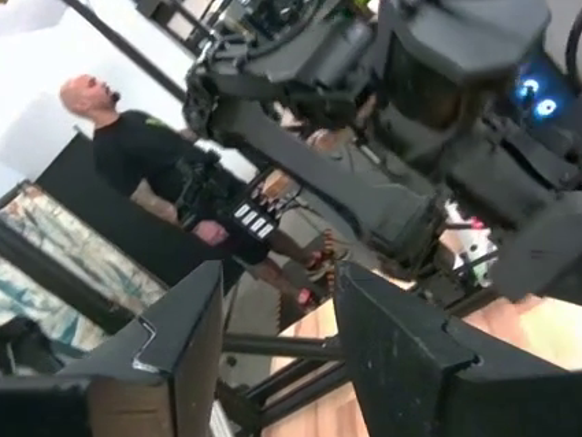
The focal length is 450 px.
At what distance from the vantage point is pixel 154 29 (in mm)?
3964

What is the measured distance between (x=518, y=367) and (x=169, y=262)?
3.383 metres

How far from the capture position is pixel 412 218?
18.76 inches

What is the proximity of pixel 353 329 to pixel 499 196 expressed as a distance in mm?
216

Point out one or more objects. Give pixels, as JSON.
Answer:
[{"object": "person", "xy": [152, 158]}]

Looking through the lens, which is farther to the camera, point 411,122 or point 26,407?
point 411,122

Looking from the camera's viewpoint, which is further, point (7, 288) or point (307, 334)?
point (7, 288)

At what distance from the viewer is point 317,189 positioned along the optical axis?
49.6 centimetres

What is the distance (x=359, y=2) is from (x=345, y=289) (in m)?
2.509

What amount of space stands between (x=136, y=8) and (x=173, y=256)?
7.780 ft

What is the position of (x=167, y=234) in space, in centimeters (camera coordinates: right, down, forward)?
(-93.2, 12.3, 329.6)

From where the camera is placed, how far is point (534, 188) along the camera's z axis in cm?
26.9

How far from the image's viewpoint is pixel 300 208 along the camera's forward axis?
186.7 centimetres

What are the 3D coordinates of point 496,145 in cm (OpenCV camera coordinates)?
(12.0, -4.3, 27.5)

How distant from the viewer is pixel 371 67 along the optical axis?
0.929 feet

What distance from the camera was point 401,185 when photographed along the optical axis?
0.467 m

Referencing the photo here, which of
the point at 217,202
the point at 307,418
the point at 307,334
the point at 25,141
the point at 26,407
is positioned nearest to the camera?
the point at 26,407

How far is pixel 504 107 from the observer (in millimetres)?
256
